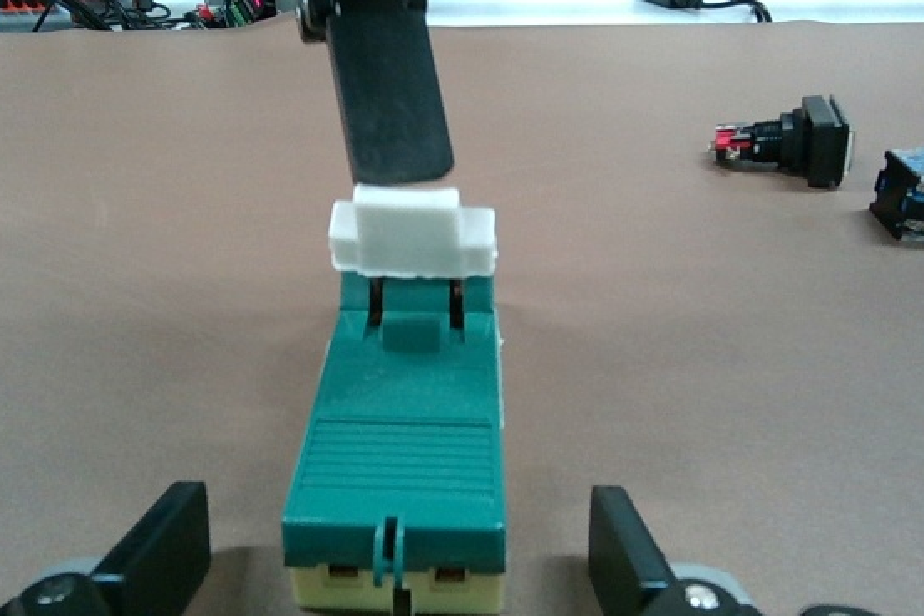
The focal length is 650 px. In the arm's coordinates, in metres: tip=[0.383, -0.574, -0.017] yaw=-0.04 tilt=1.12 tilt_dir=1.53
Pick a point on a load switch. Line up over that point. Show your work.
Load switch: at (397, 441)
Where the gripper would land: (398, 523)
Offset right in the image ≈ 0.001 m
Offset up in the image ≈ -0.007 m, ignoring height (the point only appears above the landing spot because of the viewpoint)
Image right, in the arm's axes = (cos(yaw), sin(yaw)) = (cos(-0.04), sin(-0.04)) = (0.999, -0.040)
Image up, in the arm's axes = (-sin(yaw), cos(yaw)) = (0.040, 0.999)
Move = offset right * image right + offset up * image up = 0.001 * (0.999, -0.040) + (-0.007) * (0.040, 0.999) = (0.001, -0.007) m
Goal = tip + move = (0.383, -0.574) + (0.001, -0.007) = (0.384, -0.581) m
Length of the move = sqrt(0.001^2 + (-0.007)^2) = 0.007 m
Lined up before the move (within 0.02 m)? 0.007 < 0.02, so yes
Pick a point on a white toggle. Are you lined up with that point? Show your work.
White toggle: at (412, 236)
Where the gripper would land: (398, 523)
Offset right in the image ≈ 0.005 m
Offset up in the image ≈ 0.030 m
Image right, in the arm's axes = (cos(yaw), sin(yaw)) = (cos(-0.04), sin(-0.04)) = (0.999, -0.040)
Image up, in the arm's axes = (-sin(yaw), cos(yaw)) = (0.040, 0.999)
Move = offset right * image right + offset up * image up = 0.005 * (0.999, -0.040) + 0.030 * (0.040, 0.999) = (0.006, 0.030) m
Goal = tip + move = (0.383, -0.574) + (0.006, 0.030) = (0.389, -0.544) m
Length of the move = sqrt(0.006^2 + 0.030^2) = 0.031 m
Lined up (within 0.02 m)? 0.031 >= 0.02, so no
